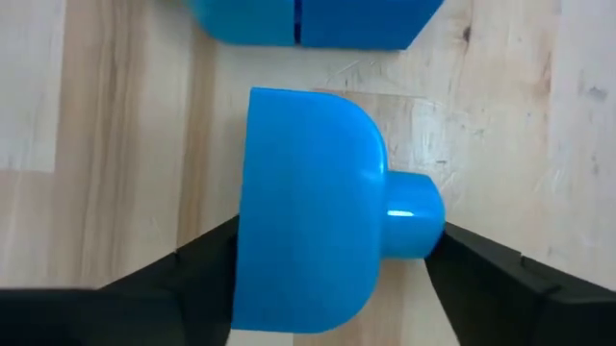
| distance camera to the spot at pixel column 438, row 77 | 0.112 m |
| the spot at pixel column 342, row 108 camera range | 0.076 m |
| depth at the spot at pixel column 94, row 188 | 0.105 m |
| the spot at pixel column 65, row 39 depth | 0.104 m |
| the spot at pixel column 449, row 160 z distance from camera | 0.113 m |
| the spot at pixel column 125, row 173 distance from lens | 0.106 m |
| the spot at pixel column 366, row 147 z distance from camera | 0.077 m |
